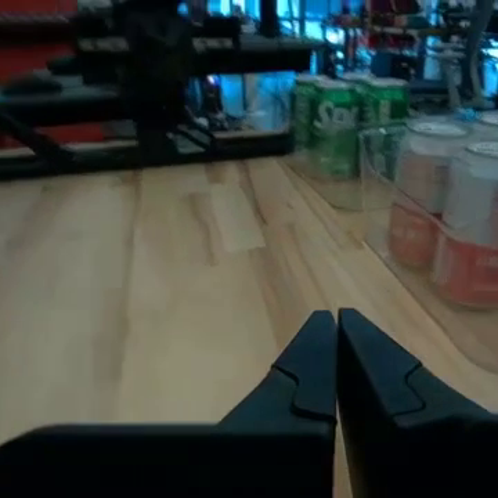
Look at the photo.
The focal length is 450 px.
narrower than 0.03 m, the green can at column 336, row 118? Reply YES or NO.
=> NO
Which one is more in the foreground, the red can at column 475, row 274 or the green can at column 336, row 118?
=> Going with the red can.
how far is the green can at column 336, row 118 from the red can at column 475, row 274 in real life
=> ~0.316 m
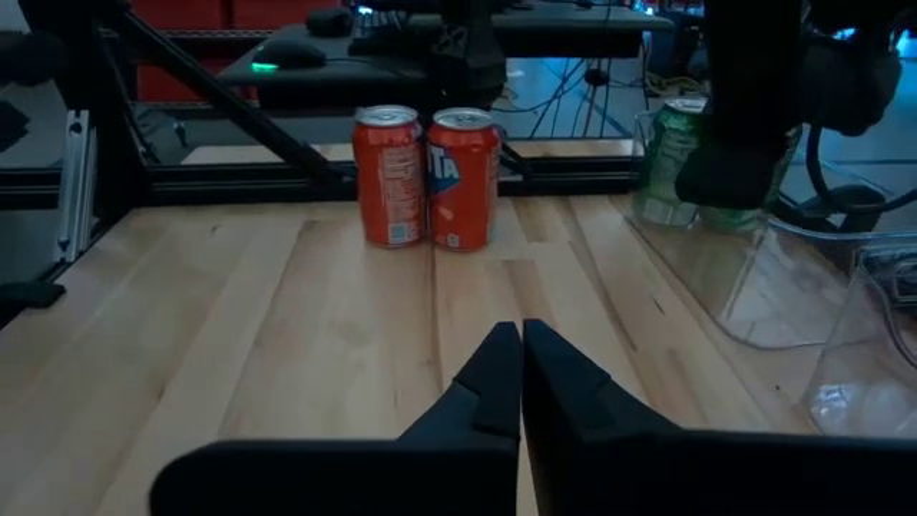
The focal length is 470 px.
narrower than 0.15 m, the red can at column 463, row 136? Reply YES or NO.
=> YES
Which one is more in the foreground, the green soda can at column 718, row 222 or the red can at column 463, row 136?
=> Going with the red can.
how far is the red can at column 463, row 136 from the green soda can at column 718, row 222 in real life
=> ~0.292 m
